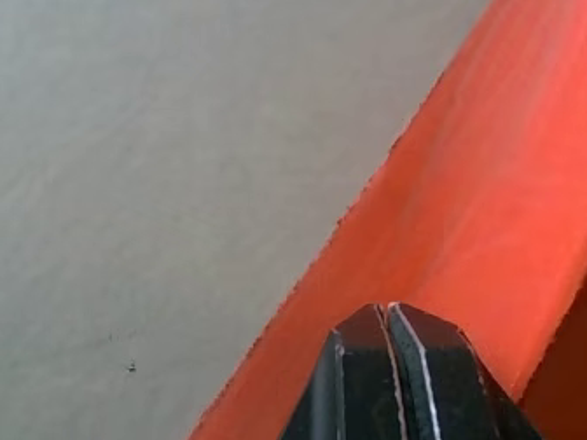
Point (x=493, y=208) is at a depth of 11.2 centimeters.
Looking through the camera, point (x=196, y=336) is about 10.9 centimeters away.
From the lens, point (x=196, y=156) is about 12.8 centimeters away.
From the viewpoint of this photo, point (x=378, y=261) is 11.0 centimeters away.
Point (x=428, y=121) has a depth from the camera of 12.6 centimeters.
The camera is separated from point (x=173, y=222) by 12.1 centimeters.
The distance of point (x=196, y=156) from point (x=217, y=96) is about 1.4 centimeters.
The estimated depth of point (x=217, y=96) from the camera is 13.5 centimeters.
